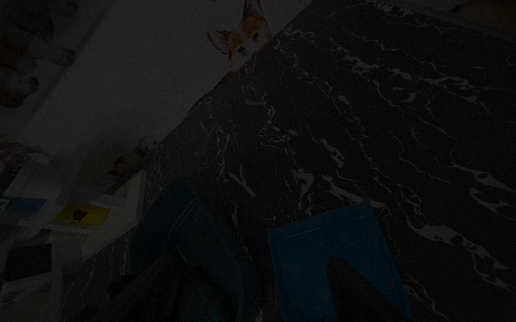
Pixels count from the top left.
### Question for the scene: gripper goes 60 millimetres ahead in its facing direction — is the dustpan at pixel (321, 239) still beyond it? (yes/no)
yes

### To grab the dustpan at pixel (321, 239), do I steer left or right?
right

